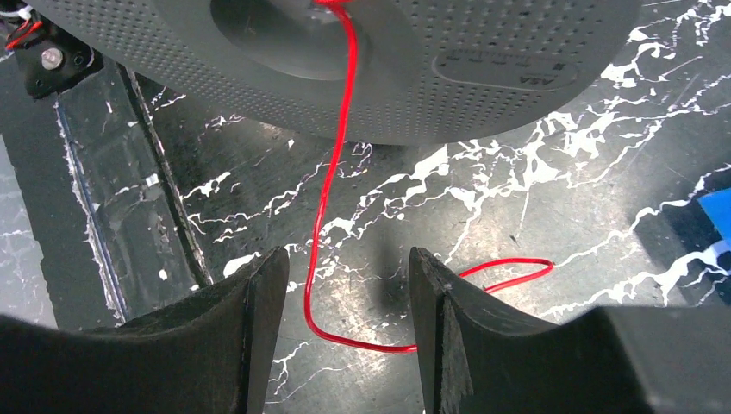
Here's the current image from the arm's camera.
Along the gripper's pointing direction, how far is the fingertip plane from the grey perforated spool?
2.8 cm.
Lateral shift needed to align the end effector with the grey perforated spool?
It comes to 4.3 cm to the right.
